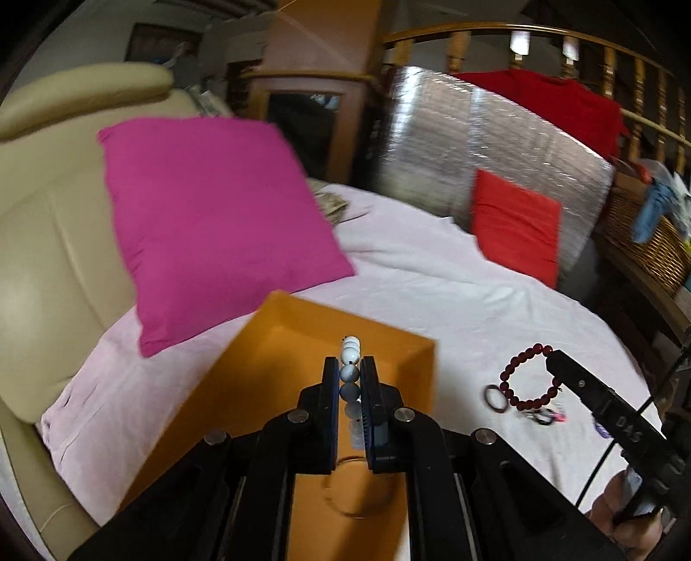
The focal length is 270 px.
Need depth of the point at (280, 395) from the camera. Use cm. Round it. 27cm
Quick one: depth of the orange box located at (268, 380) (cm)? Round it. 28cm
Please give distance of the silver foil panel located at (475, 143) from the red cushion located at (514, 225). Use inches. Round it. 14in
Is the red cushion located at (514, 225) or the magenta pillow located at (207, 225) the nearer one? The magenta pillow
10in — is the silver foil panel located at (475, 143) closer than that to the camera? No
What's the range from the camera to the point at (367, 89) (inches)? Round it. 26in
